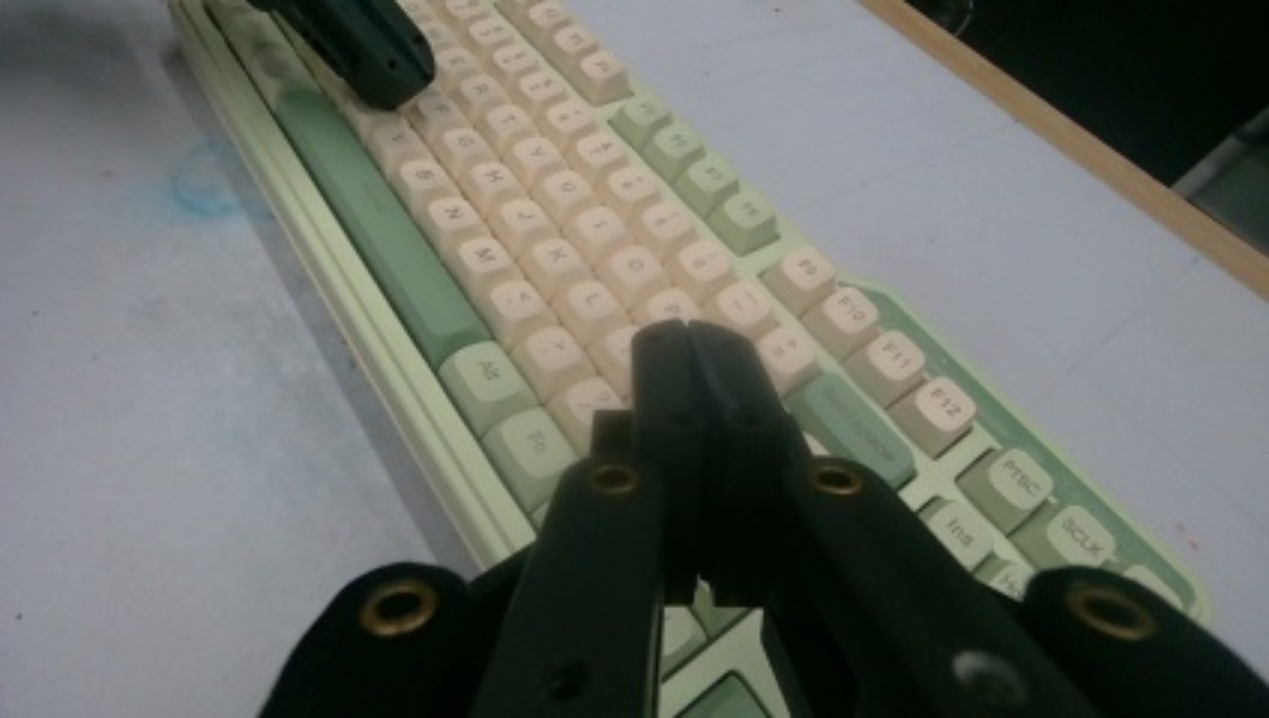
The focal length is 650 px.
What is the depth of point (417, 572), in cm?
6.2
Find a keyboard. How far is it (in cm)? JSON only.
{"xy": [516, 216], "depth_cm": 19.9}
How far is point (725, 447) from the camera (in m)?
0.080
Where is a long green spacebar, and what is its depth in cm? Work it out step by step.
Position in the image: (441, 321)
Opposite edges: (350, 239), (400, 206)
Apparent size = √((400 − 350)² + (239 − 206)²) = 60 px
True size ≈ 1.7 cm
Depth = focal length × true size ÷ apparent size = 650 × 1.7 ÷ 60 = 18.4 cm
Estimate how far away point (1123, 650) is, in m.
0.053
